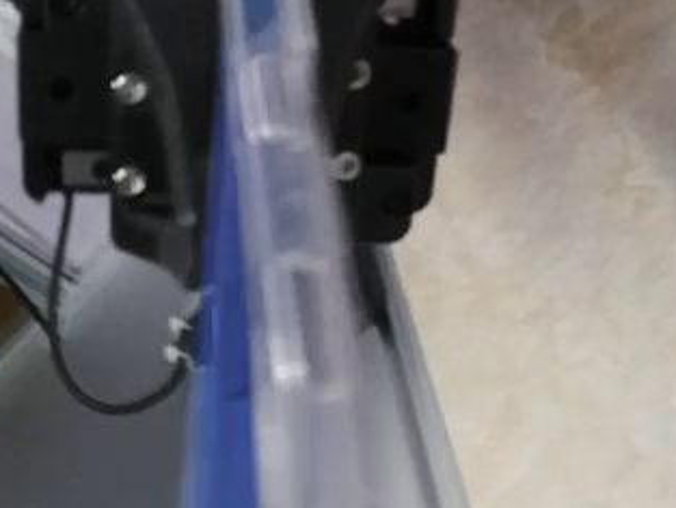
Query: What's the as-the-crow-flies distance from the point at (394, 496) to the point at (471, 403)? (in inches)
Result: 1.9 in.
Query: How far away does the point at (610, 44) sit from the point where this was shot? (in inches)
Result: 20.1 in.
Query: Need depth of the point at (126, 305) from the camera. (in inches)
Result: 29.7 in.
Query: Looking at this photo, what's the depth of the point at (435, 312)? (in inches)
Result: 19.6 in.
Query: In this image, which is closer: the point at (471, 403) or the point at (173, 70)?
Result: The point at (173, 70).
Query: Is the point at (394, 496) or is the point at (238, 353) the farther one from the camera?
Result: The point at (394, 496).
